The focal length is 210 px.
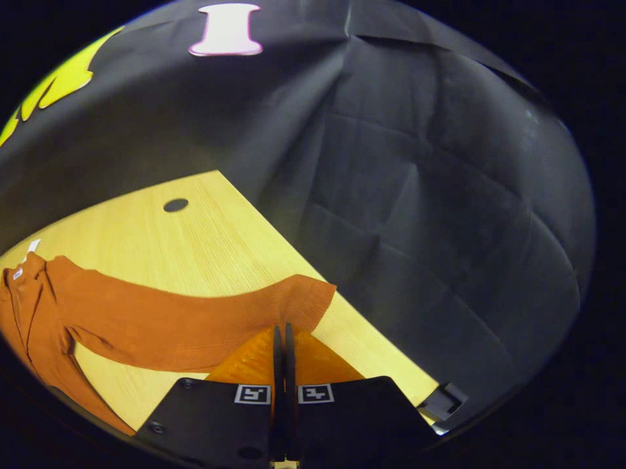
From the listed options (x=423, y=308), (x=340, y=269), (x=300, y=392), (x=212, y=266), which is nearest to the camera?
(x=300, y=392)

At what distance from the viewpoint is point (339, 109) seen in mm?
567

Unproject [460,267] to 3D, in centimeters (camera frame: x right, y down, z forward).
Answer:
(44.3, 10.3, 50.1)

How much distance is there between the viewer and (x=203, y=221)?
33.2cm

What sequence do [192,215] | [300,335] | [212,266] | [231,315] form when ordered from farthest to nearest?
[192,215], [212,266], [231,315], [300,335]

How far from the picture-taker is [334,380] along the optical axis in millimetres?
77

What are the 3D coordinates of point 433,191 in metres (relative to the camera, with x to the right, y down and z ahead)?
(0.348, -0.137, 0.514)

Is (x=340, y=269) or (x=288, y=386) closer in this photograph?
(x=288, y=386)

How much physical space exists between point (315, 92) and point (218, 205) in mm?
497

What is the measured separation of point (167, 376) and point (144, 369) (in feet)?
0.100

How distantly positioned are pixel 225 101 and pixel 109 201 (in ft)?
1.324

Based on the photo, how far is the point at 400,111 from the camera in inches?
18.62

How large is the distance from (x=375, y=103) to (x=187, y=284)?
69.4 centimetres

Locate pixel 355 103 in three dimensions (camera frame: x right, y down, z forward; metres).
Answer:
(0.152, -0.464, 0.531)

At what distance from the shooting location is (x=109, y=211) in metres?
0.297

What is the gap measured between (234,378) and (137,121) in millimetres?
520

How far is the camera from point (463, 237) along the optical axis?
484 mm

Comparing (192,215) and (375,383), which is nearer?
(375,383)

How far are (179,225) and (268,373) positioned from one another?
329mm

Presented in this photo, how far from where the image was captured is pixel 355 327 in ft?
0.715

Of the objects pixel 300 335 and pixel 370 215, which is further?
pixel 370 215

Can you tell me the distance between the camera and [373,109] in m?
0.511

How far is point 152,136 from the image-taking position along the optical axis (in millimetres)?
314
